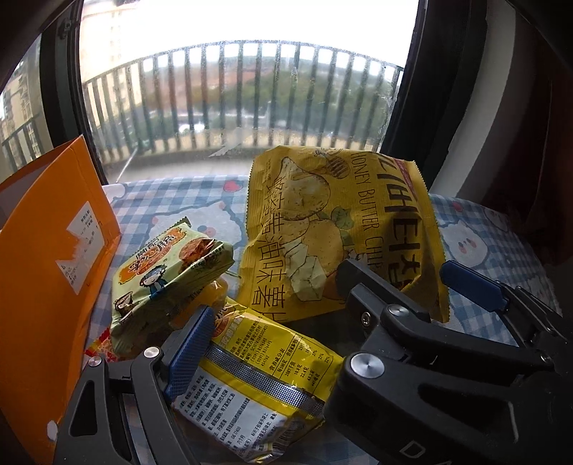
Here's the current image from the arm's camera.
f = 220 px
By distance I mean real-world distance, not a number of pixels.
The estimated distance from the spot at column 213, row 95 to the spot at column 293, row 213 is 37 cm.
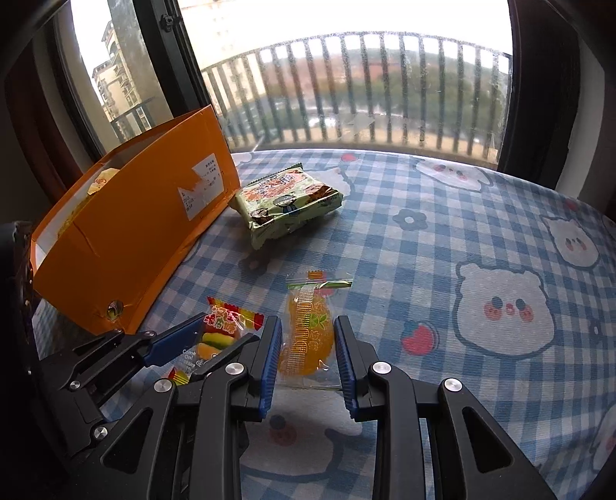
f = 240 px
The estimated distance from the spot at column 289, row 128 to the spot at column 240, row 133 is 46 cm.
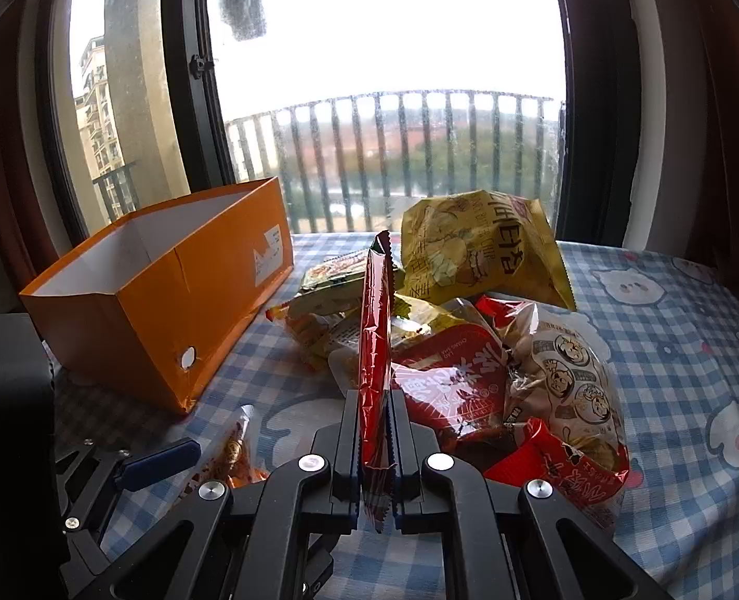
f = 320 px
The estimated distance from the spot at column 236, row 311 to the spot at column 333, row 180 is 44 cm.
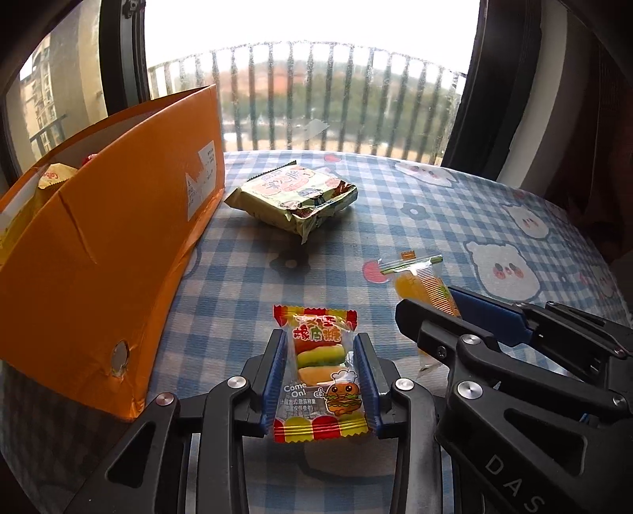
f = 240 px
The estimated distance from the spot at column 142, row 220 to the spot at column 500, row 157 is 62 cm.
